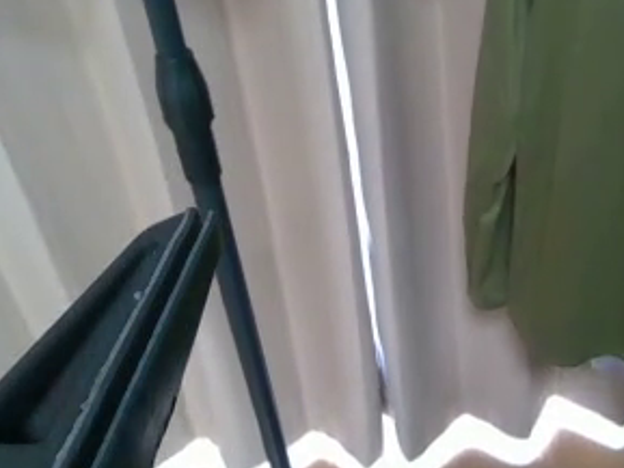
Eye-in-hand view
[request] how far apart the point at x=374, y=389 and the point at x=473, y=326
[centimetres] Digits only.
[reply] 18.9
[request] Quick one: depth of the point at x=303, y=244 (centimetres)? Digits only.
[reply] 91.0
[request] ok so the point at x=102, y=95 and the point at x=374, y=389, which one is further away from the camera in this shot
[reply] point at x=374, y=389
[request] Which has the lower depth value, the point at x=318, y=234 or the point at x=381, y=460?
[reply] point at x=318, y=234
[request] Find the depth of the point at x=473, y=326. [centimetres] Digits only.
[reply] 99.7
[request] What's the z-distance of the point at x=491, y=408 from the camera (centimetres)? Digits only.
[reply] 110.2
